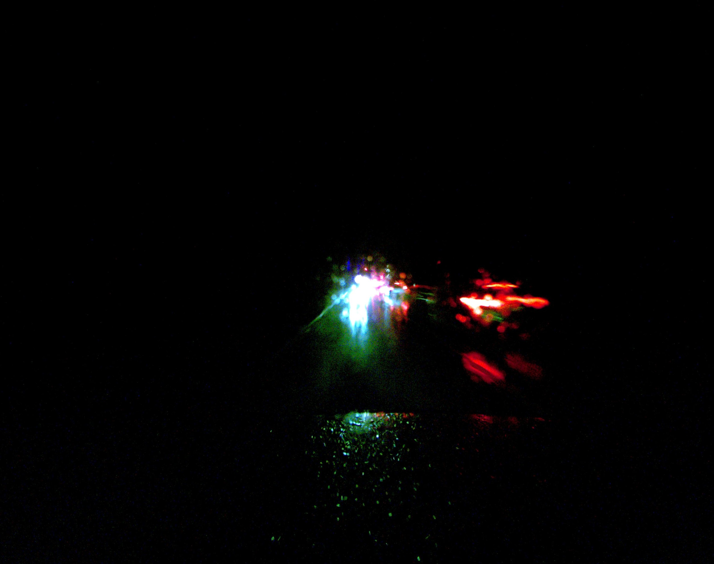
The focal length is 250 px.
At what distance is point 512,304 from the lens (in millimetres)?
5889

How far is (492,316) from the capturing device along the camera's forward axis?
5.86 metres

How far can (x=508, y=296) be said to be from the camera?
6.01 metres

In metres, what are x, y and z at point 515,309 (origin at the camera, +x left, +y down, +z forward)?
(-3.55, 0.56, 5.67)

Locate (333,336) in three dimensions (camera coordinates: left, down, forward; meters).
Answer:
(0.79, 1.61, 7.86)

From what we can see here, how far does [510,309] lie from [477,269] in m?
53.4

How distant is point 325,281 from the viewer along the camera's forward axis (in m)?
38.1

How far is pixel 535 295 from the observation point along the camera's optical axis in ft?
18.9

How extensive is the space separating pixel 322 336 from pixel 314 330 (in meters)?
1.36

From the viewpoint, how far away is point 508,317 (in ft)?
19.3

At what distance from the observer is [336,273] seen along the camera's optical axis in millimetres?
55821

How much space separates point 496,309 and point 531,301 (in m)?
0.75

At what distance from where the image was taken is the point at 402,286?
22.6m

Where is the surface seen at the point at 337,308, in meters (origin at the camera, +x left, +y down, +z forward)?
(1.37, 1.50, 16.09)

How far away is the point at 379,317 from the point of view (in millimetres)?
10764

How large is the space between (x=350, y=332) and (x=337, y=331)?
64 centimetres

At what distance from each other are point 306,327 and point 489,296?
19.6 feet
